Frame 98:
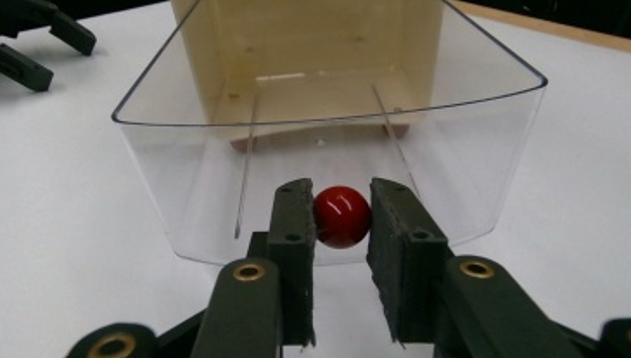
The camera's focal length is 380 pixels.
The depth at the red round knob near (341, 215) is 3.7 inches.
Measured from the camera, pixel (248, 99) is 11.1 inches away.
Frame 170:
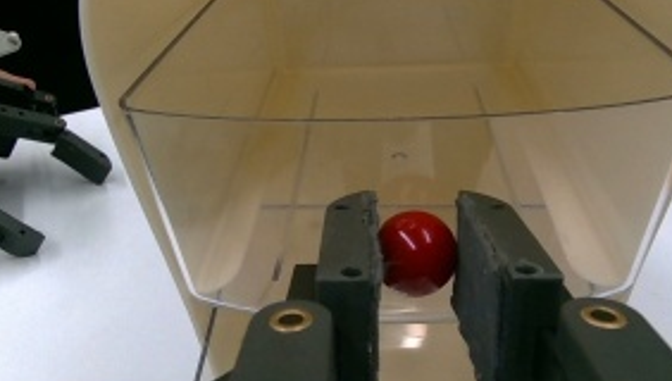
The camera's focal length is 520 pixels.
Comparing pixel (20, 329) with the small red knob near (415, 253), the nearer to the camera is the small red knob near (415, 253).
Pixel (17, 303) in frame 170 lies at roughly 11.8 inches from the camera.
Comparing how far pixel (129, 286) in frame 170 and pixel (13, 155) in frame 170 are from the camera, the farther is pixel (13, 155) in frame 170.
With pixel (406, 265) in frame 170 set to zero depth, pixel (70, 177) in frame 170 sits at 12.1 inches.
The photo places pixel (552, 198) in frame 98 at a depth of 7.4 inches.
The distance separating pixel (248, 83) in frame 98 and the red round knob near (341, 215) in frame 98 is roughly 9.2 inches.
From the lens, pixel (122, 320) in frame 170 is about 11.1 inches away.
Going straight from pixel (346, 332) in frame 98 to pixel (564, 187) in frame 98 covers 5.5 inches.
